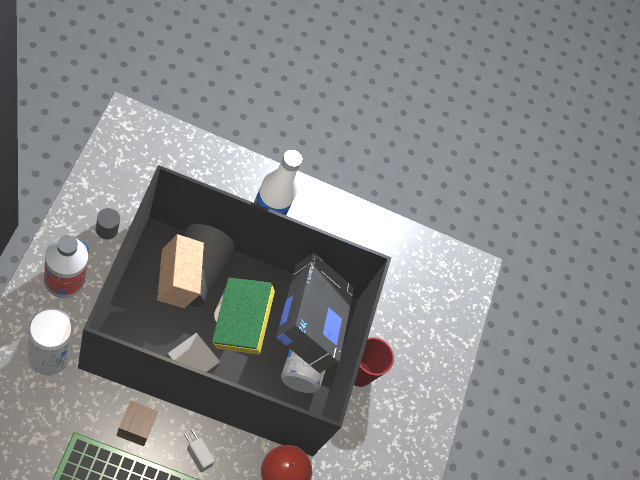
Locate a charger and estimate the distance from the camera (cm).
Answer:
(199,452), 156.9 cm

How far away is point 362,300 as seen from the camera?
173.4cm

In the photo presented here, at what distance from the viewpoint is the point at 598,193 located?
2.98 m

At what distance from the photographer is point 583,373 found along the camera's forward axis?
269.6 centimetres

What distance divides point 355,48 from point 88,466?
1.76 metres

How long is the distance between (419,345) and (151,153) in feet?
1.91

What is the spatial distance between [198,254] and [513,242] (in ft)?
4.66

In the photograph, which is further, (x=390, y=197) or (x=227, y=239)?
(x=390, y=197)

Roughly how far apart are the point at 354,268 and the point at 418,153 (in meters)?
1.23

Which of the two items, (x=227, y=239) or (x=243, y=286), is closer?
(x=243, y=286)

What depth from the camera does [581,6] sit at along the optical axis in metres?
3.29

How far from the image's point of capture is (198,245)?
1611 millimetres

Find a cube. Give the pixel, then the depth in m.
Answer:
(137, 423), 1.551 m

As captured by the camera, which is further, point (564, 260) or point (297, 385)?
point (564, 260)

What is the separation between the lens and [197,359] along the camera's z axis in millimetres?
1633

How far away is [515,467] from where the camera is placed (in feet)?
8.30

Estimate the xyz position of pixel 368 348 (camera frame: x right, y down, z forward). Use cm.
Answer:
(8.0, 18.0, 169.4)

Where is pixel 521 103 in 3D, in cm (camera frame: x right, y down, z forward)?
(60.1, -40.7, 305.1)

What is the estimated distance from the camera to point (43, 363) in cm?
154.4
